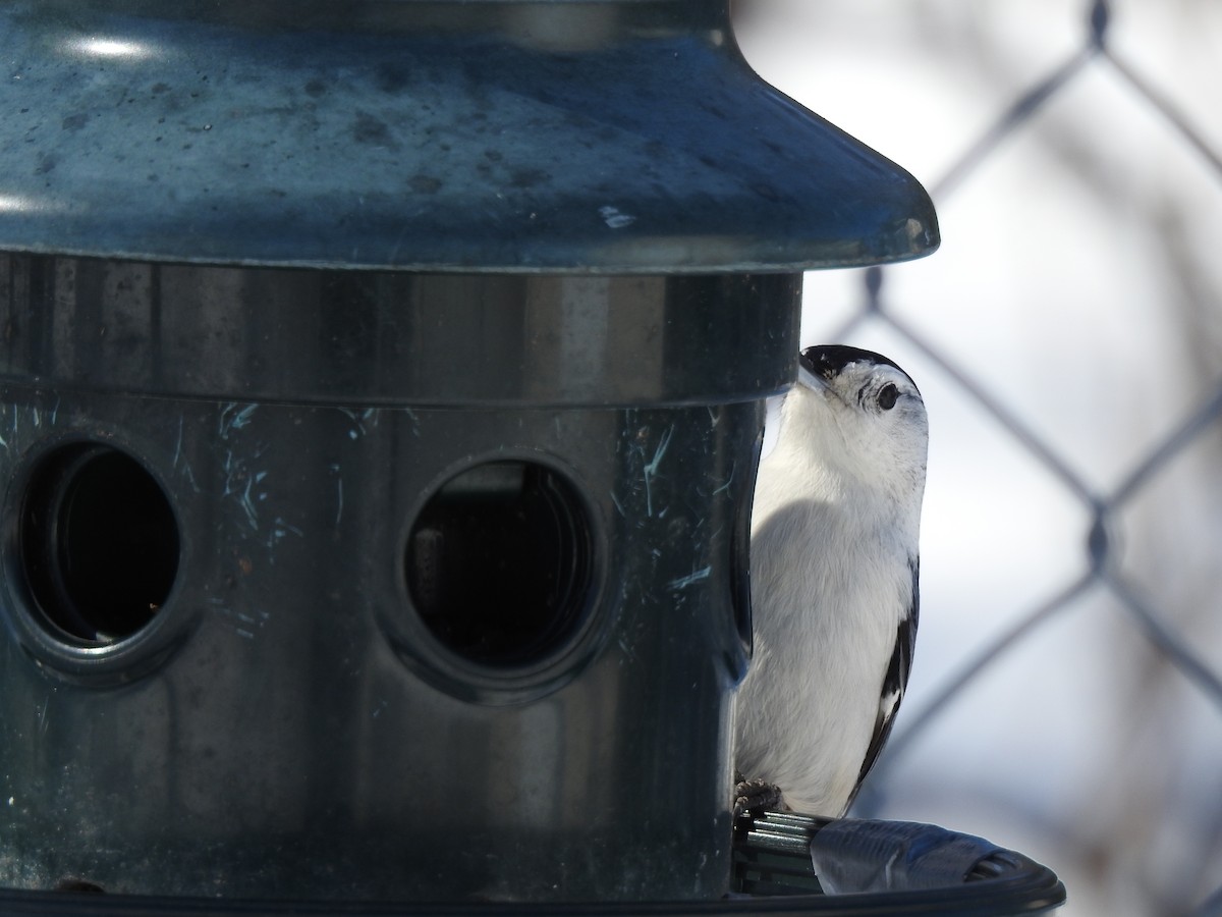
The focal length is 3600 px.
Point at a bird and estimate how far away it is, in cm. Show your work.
Pixel: (830, 583)
Opposite edges: (800, 811), (859, 348)
Span in pixels = sqrt((859 - 800)^2 + (811 - 348)^2) = 467 px
Real span ≈ 10.8 cm
Depth = focal length * real span / span in pixels = 3600 * 10.8 / 467 = 83.3 cm
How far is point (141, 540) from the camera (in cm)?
60.6
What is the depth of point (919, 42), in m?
0.839
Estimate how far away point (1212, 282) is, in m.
0.848
